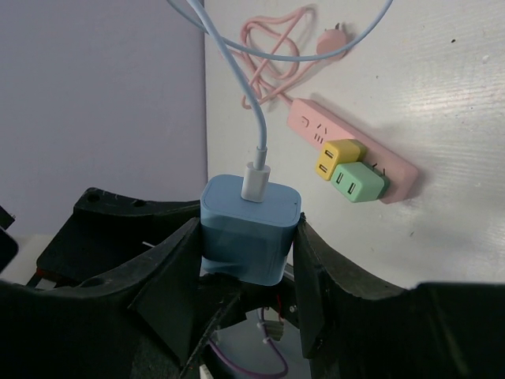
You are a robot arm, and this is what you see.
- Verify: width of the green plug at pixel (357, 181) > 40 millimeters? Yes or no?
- yes
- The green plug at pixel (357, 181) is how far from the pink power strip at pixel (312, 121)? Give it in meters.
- Looks like 0.139 meters.
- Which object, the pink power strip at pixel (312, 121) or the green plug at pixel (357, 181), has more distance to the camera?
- The pink power strip, I'd say.
